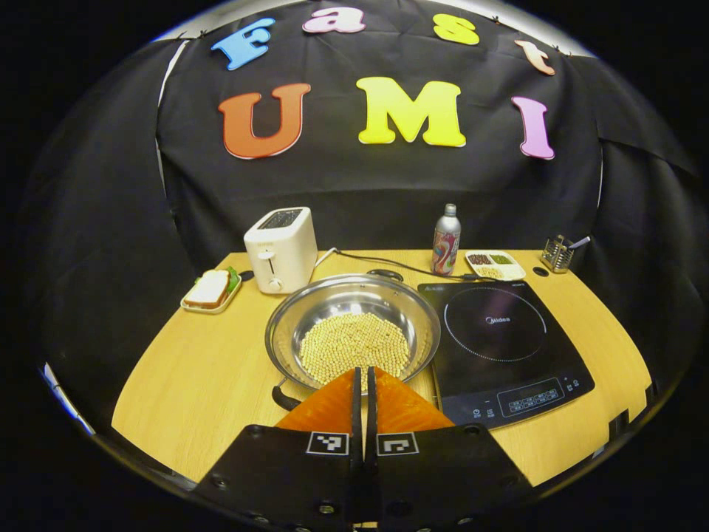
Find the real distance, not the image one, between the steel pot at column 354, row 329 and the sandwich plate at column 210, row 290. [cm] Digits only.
35
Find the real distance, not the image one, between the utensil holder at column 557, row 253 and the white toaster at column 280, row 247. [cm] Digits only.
73
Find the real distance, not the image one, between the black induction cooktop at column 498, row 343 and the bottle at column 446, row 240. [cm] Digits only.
29
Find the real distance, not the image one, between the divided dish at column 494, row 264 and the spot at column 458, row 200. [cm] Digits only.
31
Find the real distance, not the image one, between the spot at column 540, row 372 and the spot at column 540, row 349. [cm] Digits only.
5
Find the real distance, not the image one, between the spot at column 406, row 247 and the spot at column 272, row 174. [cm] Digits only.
54
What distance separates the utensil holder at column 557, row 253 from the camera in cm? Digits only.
49
